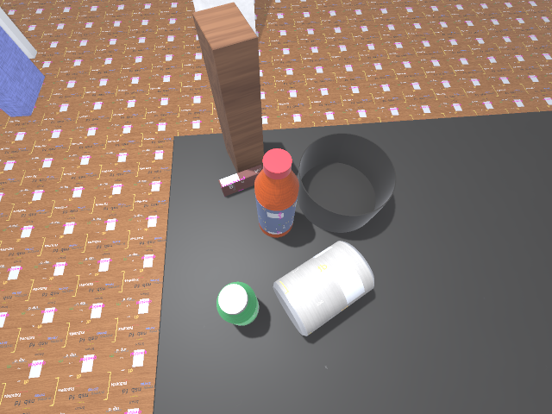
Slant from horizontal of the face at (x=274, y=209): 90°
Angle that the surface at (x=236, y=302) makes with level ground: 0°
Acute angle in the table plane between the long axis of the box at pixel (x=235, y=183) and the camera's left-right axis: 24°
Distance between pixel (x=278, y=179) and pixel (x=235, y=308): 0.140 meters
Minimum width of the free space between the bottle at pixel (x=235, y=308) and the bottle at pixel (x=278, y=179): 0.086 meters
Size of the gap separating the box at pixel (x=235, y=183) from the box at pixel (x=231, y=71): 0.009 meters
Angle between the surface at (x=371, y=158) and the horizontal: 88°
